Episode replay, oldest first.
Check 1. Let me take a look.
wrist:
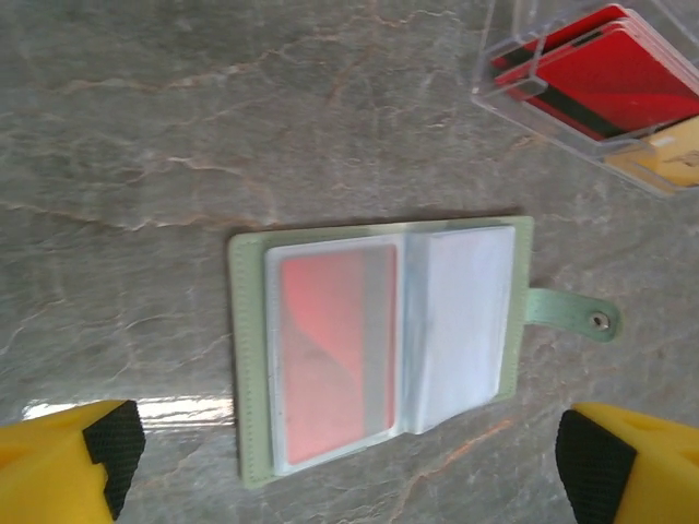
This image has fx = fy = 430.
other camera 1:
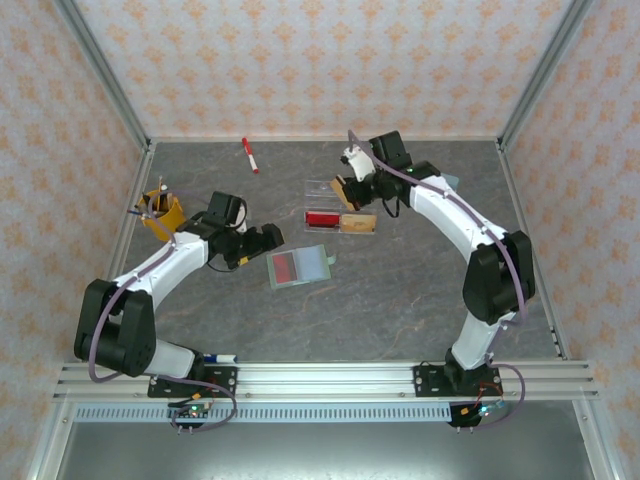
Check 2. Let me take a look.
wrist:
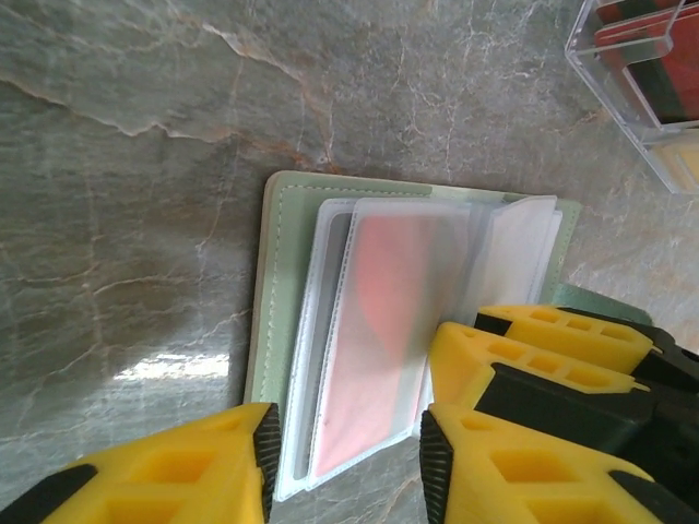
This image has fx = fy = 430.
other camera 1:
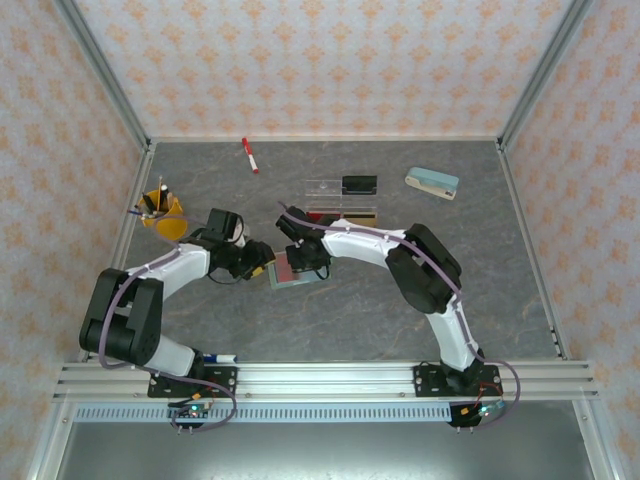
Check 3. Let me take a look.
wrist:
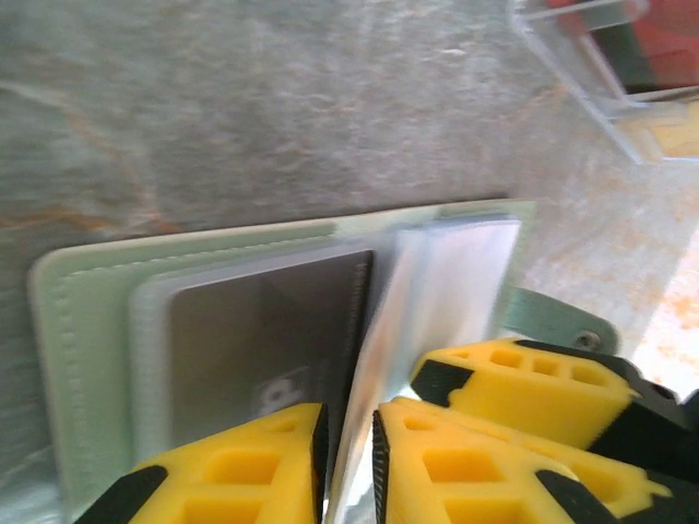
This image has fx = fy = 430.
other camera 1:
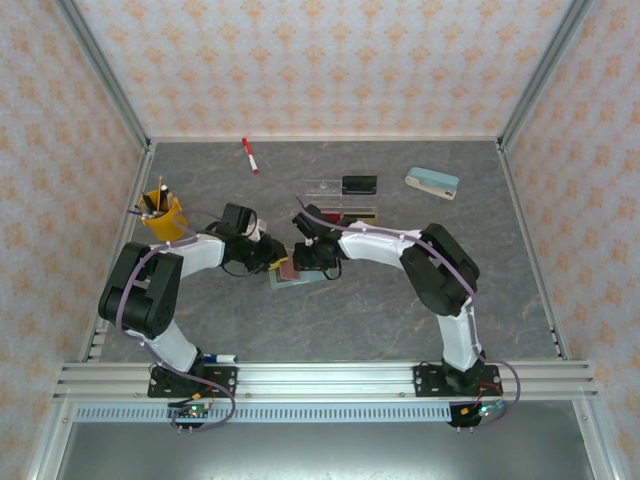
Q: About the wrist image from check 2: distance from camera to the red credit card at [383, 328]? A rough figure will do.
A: The depth is 5 in.
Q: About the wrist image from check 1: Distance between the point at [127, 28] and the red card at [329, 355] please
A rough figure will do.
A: Just about 5 in.
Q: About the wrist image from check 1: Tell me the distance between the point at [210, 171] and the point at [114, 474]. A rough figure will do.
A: Just about 4 in.
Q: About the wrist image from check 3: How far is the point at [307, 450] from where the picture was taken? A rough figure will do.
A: It's 3 in away.
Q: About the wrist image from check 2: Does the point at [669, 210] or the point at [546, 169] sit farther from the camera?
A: I think the point at [669, 210].
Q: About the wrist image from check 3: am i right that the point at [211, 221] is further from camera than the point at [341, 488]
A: no
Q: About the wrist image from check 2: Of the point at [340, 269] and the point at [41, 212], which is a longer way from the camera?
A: I think the point at [340, 269].
